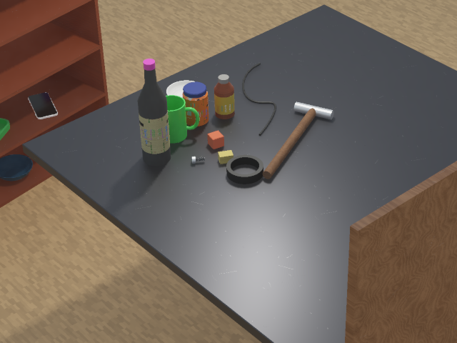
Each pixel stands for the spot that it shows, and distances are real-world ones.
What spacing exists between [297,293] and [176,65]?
7.334ft

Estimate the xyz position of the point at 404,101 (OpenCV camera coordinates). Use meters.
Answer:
(0.502, -0.199, 3.271)

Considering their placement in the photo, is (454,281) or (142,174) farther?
(142,174)

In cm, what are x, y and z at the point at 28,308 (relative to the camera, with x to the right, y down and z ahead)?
(-62.5, 42.8, 359.0)

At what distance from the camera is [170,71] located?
4.690 meters

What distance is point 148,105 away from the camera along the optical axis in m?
2.945

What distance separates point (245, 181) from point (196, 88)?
13.31 inches

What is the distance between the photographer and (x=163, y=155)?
304.5 cm

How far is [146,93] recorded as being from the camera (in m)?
2.941

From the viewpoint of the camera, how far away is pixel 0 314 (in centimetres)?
357.3

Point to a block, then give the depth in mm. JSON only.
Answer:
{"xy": [225, 156], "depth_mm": 3045}

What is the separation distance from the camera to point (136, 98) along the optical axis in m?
3.325

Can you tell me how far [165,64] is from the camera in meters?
4.736

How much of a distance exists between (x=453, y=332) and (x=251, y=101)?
1.036 meters

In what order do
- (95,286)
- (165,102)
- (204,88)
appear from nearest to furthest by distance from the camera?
(165,102), (204,88), (95,286)

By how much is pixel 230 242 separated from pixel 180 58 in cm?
208.5

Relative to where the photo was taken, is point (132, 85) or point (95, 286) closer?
point (95, 286)

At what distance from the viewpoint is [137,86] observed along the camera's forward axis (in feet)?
15.110
